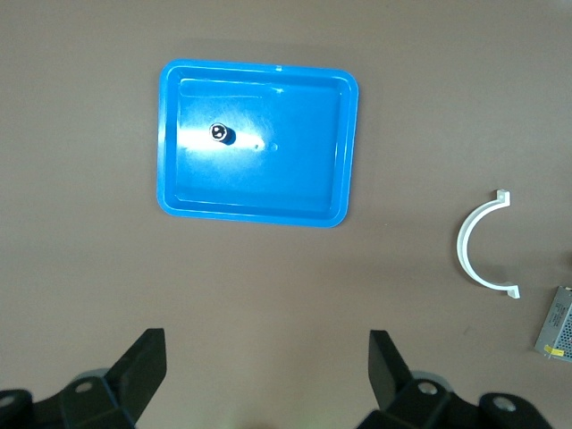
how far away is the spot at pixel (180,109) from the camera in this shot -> ~24.0 in
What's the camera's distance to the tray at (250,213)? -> ~24.3 in
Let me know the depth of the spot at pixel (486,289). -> ~25.2 in
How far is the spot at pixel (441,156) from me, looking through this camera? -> ~24.0 in
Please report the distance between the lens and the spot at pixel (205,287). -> ~25.7 in
